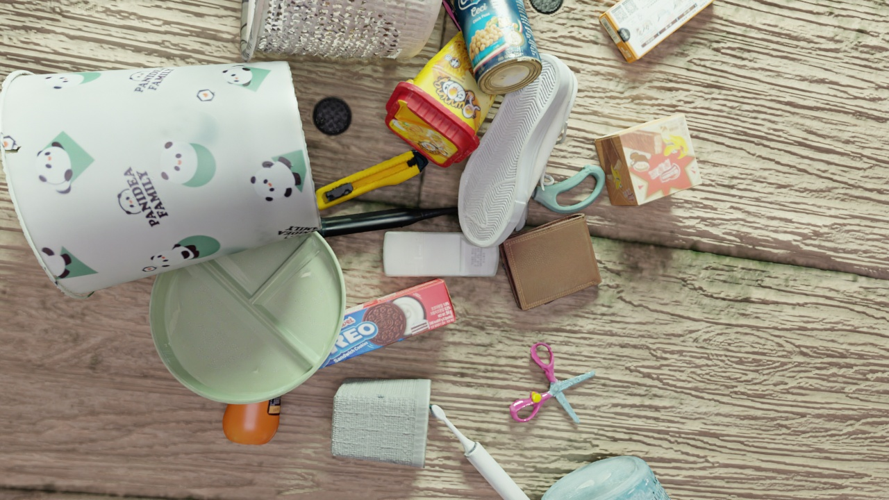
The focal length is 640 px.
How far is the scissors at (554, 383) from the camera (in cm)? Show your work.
Opposite edges: (547, 343), (519, 422)
Physical span across the view ≈ 11.3 cm
Span in pixels = sqrt((547 - 519)^2 + (422 - 343)^2) = 84 px
Depth = focal length * physical span / span in pixels = 640 * 11.3 / 84 = 86.1 cm
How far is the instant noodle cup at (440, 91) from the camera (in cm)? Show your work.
Opposite edges: (386, 125), (468, 55)
Physical span across the view ≈ 13.0 cm
Span in pixels = sqrt((468 - 386)^2 + (125 - 55)^2) = 108 px
Depth = focal length * physical span / span in pixels = 640 * 13.0 / 108 = 77.0 cm
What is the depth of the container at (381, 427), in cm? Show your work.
Opposite edges: (332, 422), (428, 422)
Physical span across the view ≈ 11.8 cm
Span in pixels = 428 - 332 = 96 px
Depth = focal length * physical span / span in pixels = 640 * 11.8 / 96 = 78.7 cm
